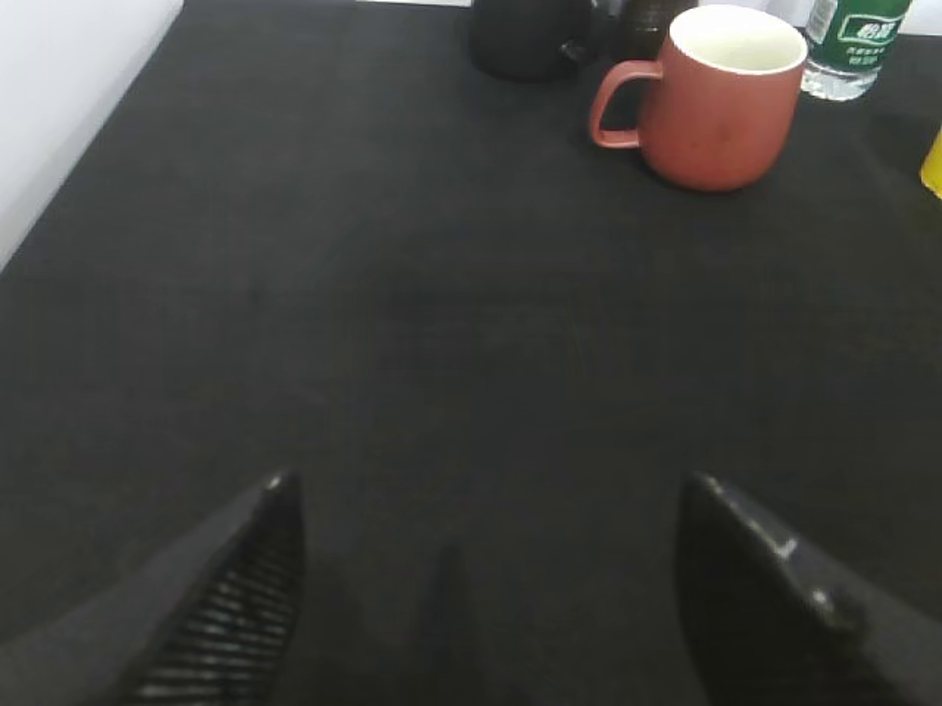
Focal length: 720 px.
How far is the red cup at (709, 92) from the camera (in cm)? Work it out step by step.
True size ≈ 9.6 cm
Edges: (644, 60), (788, 131)
Size in pixels = √((788 - 644)² + (131 - 60)²) = 161 px
Distance from the camera = focal length × true size / size in pixels = 720 × 9.6 / 161 = 42.9 cm
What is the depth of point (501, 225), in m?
0.431
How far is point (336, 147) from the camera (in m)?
0.478
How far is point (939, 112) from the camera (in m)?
0.532
